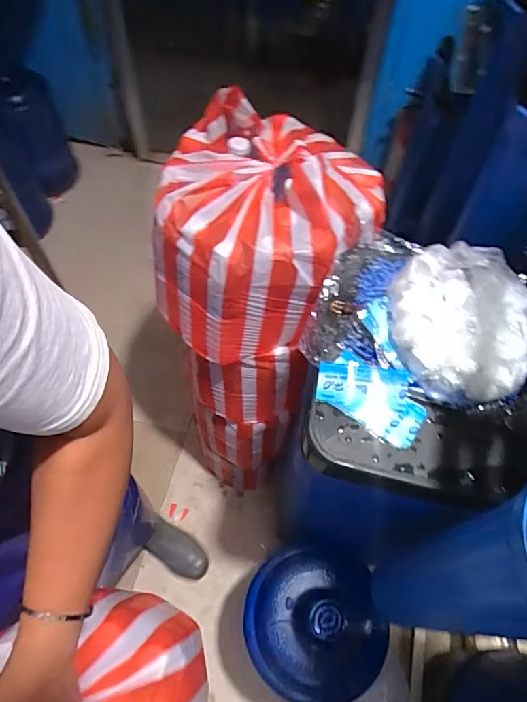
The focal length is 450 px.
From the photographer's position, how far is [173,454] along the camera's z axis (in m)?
1.307

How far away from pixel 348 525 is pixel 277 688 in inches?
11.54

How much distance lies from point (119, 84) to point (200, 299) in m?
1.646

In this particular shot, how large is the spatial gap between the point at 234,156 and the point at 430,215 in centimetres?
58.9

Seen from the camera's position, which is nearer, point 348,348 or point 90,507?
point 90,507

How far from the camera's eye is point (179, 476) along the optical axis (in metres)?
1.270

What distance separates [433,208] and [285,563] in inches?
33.19

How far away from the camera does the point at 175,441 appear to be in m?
1.346

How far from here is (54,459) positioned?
333mm

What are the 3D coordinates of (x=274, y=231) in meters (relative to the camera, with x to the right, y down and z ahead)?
(0.015, -0.164, 0.625)

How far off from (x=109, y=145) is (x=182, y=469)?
158.6cm

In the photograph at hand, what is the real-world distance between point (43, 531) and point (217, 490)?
0.982m

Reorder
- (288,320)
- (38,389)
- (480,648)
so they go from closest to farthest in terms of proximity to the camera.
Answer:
(38,389) < (288,320) < (480,648)

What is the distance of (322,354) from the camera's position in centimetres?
54.0

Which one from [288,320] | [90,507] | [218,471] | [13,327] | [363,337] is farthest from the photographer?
[218,471]

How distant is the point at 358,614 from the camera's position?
753 millimetres

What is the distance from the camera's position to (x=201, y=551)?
44.73 inches

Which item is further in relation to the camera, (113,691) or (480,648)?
(480,648)

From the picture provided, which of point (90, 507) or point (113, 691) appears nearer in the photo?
point (90, 507)

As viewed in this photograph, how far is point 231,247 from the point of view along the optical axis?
1.936 ft

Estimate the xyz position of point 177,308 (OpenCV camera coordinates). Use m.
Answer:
(-0.138, -0.068, 0.725)

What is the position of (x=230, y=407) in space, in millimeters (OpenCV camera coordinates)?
(-65, 111, 882)

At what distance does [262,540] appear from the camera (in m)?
1.213
